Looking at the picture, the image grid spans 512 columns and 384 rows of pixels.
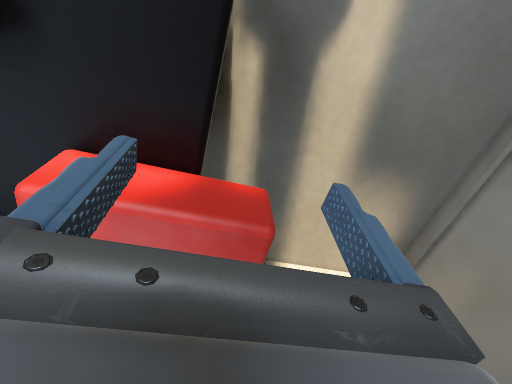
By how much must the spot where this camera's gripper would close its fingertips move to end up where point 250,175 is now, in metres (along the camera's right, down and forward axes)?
(-0.022, -0.088, 1.391)

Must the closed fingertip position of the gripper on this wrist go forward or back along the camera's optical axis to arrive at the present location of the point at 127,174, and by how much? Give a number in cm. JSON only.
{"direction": "back", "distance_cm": 2.3}

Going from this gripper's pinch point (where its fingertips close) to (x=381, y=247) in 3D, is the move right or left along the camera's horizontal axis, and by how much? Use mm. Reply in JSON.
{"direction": "right", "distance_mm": 63}

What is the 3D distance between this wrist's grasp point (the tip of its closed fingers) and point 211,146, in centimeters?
132.3

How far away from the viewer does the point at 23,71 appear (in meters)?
0.398

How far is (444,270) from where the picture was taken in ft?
5.643

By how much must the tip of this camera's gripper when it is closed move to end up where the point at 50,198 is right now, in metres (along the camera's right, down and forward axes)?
(-0.055, 0.011, -0.068)

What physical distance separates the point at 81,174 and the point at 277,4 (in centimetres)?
128.9

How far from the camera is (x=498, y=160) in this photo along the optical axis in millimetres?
1479

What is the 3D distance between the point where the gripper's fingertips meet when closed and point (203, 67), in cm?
32.5

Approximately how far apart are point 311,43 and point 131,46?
1025mm

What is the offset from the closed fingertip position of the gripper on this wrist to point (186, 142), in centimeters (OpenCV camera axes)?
(-11.5, -8.0, 32.1)

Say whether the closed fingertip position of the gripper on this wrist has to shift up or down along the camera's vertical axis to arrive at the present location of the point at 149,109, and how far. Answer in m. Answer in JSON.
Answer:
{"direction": "up", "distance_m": 0.128}

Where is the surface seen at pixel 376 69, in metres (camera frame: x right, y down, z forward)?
(0.581, -0.590, 1.270)

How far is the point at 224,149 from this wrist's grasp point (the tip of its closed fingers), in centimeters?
132.3

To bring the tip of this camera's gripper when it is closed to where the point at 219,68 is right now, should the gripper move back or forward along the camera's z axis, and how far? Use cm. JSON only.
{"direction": "forward", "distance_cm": 26.6}

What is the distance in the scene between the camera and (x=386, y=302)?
6.8 cm

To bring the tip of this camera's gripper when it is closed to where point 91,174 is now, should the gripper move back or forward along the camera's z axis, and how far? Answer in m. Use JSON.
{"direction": "back", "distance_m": 0.052}

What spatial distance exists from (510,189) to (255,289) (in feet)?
6.427

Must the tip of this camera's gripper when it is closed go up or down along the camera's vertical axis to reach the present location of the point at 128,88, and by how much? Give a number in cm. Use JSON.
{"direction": "up", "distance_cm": 15.6}
